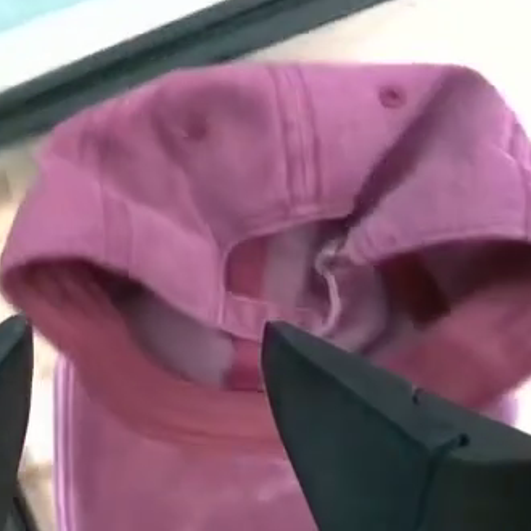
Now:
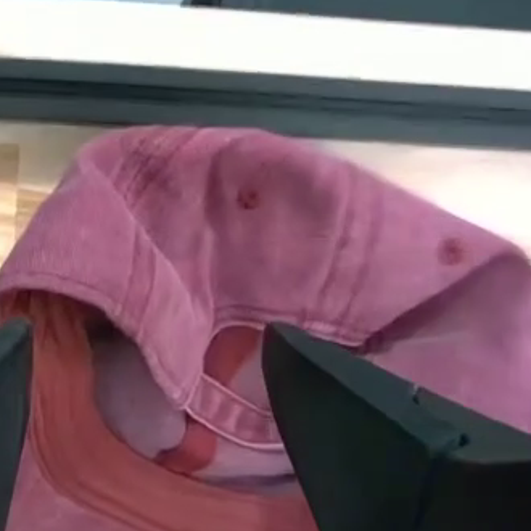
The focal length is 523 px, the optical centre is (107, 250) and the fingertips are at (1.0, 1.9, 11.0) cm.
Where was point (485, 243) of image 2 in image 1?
[421, 77]
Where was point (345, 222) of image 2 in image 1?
[280, 113]
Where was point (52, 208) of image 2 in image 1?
[30, 202]
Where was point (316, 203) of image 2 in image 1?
[249, 108]
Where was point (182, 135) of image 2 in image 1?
[115, 104]
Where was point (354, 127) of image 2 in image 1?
[274, 29]
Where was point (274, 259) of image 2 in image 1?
[236, 170]
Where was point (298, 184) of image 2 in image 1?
[228, 100]
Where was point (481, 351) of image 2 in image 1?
[453, 167]
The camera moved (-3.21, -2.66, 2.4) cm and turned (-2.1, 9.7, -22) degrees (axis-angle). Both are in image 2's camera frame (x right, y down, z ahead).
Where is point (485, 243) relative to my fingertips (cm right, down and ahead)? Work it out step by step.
Same point in image 1: (421, 77)
Lens distortion: small
With the camera's turn undone = (421, 77) rotated by (2.1, -9.7, 22) degrees = (355, 177)
Parallax in x = 355 − 485 = -130 px
Pixels from centre = 355 − 107 = 248 px
Depth = (focal length × move right − pixels from centre × move ahead) / parallax = (523 × (-3.21) − 248 × 2.4) / (-130) = (-1678.83 − 595.2) / (-130) = -2274.03 / (-130) = 17.5 cm
Right of the camera ≈ 12.8 cm
Down from the camera ≈ -0.2 cm
Offset = (right, down, depth) − fingertips = (12.8, -0.2, 17.5) − (1.0, 1.9, 11.0) = (11.8, -2.1, 6.5) cm
Between the fingers? no
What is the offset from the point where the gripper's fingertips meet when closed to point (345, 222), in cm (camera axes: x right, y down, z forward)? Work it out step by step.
Same point in image 1: (280, 113)
Lens distortion: small
With the camera's turn undone = (280, 113) rotated by (2.1, -9.7, 22) degrees = (229, 156)
Parallax in x = 229 − 345 = -116 px
Pixels from centre = 229 − 107 = 122 px
Depth = (focal length × move right − pixels from centre × move ahead) / parallax = (523 × (-3.21) − 122 × 2.4) / (-116) = (-1678.83 − 292.8) / (-116) = -1971.63 / (-116) = 17.0 cm
Right of the camera = (x − centre x) × depth / focal length = (345 − 107) × 17.0 / 523 = 7.7 cm
Down from the camera = (y − centre y) × depth / focal length = (222 − 250) × 17.0 / 523 = -0.9 cm
Offset = (right, down, depth) − fingertips = (7.7, -0.9, 17.0) − (1.0, 1.9, 11.0) = (6.7, -2.8, 6.0) cm
Between the fingers? no
